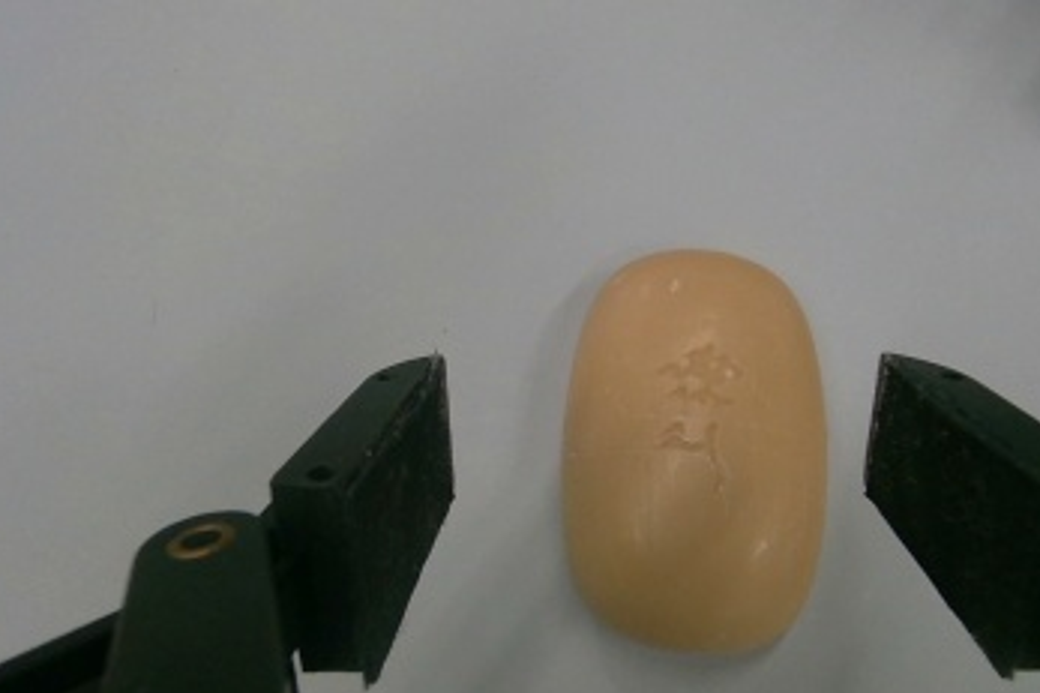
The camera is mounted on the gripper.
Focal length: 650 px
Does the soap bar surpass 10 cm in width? no
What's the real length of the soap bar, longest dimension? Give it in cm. 8.8 cm
